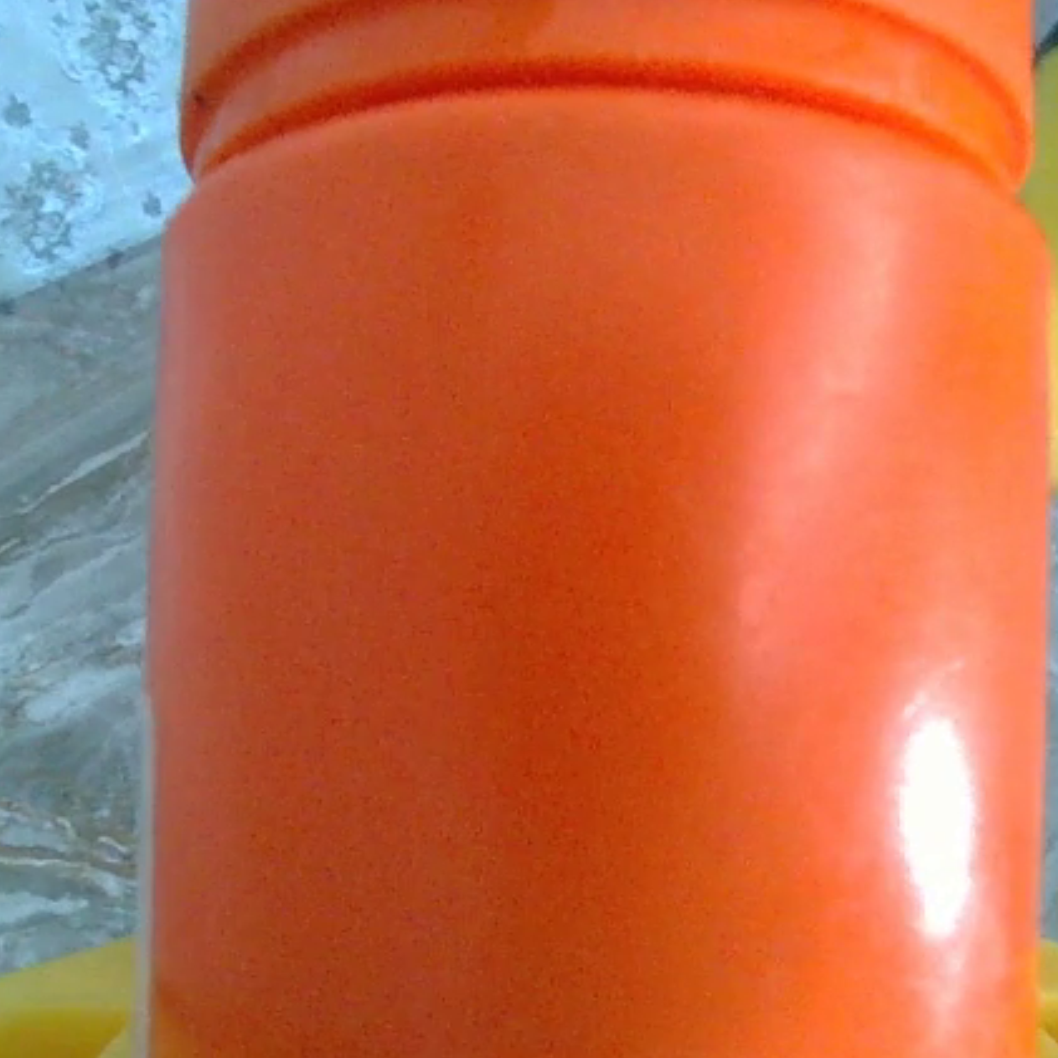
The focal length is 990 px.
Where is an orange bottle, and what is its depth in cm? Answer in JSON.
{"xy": [601, 554], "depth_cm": 4.8}
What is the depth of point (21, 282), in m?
0.474
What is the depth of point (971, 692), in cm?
5.3
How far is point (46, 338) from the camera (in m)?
0.456
